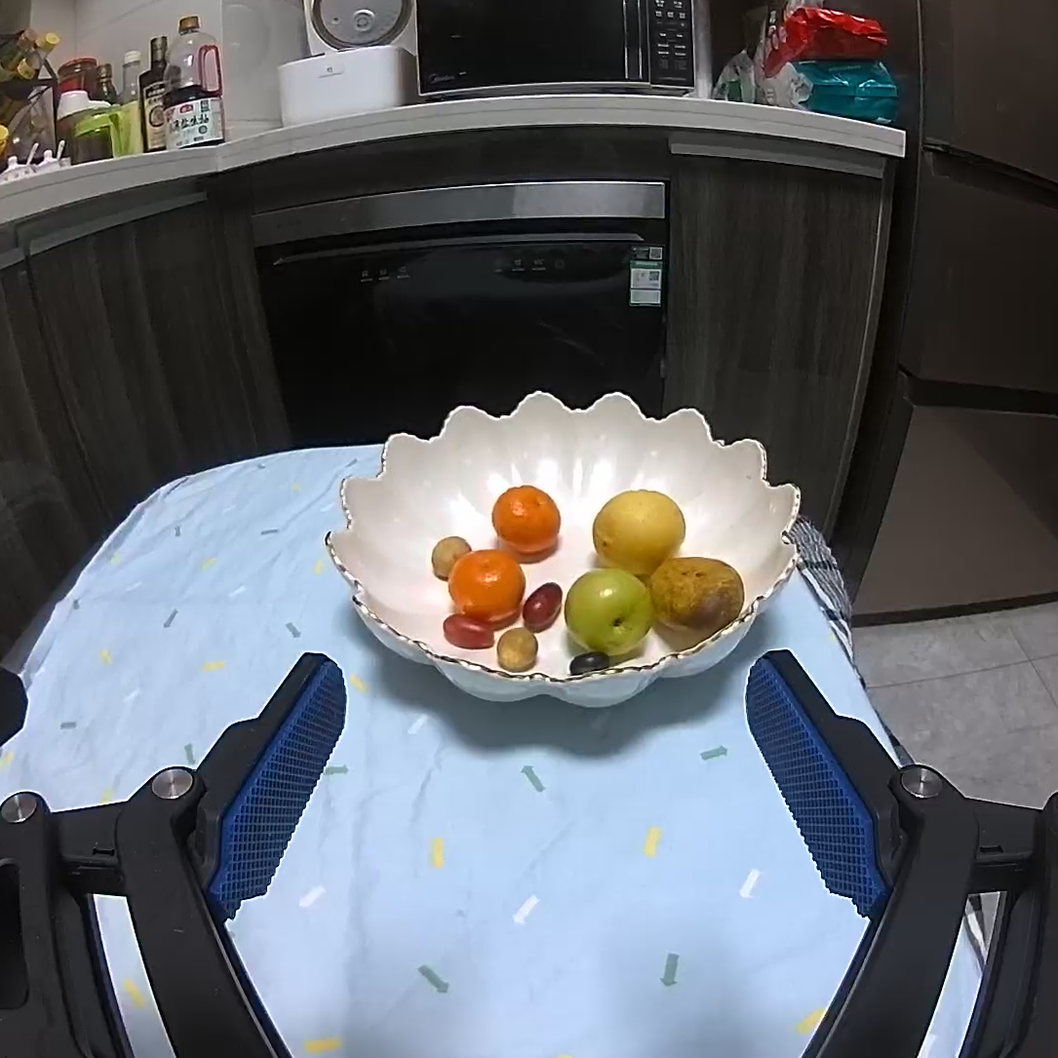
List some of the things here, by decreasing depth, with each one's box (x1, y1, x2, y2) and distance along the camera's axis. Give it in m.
- soy sauce bottle: [138, 36, 168, 153], 0.653 m
- soy sauce bottle: [164, 16, 224, 149], 0.652 m
- red plastic bag: [764, 7, 887, 76], 0.574 m
- white scalloped bowl: [327, 393, 800, 707], 0.432 m
- yellow pear: [592, 490, 686, 575], 0.357 m
- red grape: [522, 582, 563, 632], 0.346 m
- red grape: [443, 614, 494, 648], 0.335 m
- green apple: [564, 568, 653, 659], 0.309 m

